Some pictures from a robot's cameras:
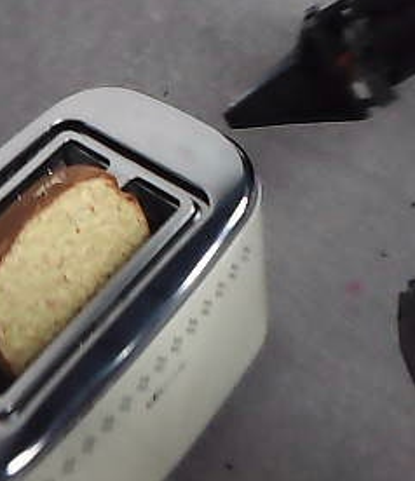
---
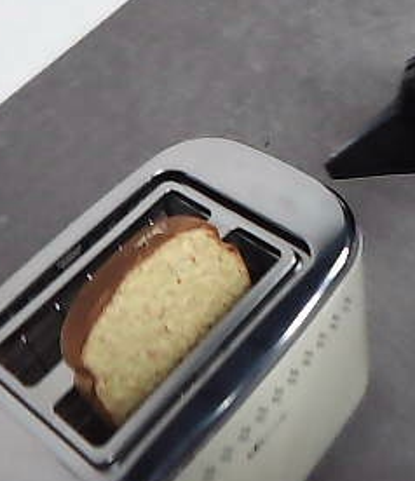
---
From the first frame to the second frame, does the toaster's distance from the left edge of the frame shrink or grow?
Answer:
grow
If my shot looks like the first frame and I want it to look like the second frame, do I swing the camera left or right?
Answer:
left
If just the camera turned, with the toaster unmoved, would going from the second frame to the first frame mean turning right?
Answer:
yes
